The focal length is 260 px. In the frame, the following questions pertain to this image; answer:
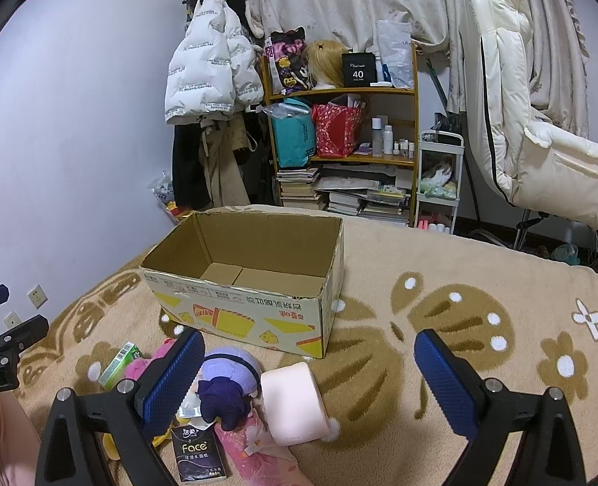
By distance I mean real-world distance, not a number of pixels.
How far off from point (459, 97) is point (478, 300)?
101.4 centimetres

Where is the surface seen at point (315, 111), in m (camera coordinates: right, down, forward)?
(0.068, -0.590, 1.043)

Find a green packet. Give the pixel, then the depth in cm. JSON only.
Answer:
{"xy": [119, 363], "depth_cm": 23.0}

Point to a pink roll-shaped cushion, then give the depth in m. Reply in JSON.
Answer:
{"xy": [294, 402], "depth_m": 0.195}

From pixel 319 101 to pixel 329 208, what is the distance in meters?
0.522

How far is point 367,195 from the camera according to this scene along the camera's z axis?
1.156 metres

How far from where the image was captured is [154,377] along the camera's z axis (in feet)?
0.217

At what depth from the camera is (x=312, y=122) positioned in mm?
1074

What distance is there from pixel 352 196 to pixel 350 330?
3.162 ft

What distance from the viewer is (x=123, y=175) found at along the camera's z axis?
41.11 inches

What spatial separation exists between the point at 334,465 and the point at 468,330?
0.777ft

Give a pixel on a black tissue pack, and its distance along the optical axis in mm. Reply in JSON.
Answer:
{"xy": [198, 452], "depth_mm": 171}

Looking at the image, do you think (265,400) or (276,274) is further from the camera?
(276,274)

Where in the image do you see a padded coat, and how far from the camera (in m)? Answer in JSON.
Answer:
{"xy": [210, 61], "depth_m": 0.797}

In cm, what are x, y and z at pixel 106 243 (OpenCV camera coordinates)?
(-97.1, -1.6, 103.2)

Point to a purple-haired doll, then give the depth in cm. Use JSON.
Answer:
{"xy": [227, 377], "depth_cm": 21.7}

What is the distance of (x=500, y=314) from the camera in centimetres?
27.7

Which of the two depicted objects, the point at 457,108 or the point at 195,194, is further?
the point at 195,194

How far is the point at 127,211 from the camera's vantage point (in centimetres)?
110.8

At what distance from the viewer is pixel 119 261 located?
111.7 centimetres

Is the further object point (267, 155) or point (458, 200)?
point (267, 155)

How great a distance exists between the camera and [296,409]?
18.9cm
